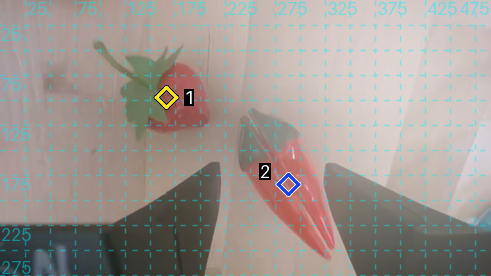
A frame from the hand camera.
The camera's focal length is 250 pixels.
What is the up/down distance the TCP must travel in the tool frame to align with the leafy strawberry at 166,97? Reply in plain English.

0.037 m up in the wrist view.

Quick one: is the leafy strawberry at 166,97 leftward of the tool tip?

Yes.

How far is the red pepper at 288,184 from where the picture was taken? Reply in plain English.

0.112 m, roughly.

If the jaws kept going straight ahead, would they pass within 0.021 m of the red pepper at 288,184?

Yes.

